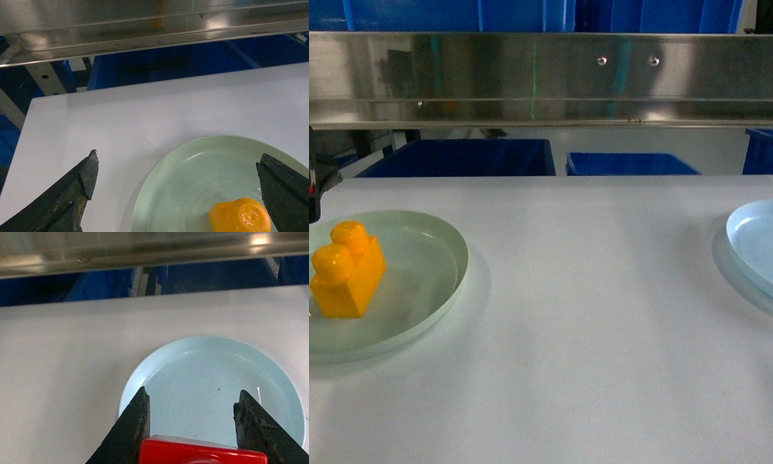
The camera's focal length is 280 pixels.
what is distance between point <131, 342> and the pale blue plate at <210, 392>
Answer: 5.0 in
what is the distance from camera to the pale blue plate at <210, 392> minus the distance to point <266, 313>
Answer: -2.7 in
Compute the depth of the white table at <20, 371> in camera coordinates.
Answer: 14.8 in
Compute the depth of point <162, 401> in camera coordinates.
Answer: 12.4 in
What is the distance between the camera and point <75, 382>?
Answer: 13.9 in
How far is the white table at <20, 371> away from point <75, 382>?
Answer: 3.2 in
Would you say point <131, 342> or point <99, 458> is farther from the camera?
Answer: point <131, 342>
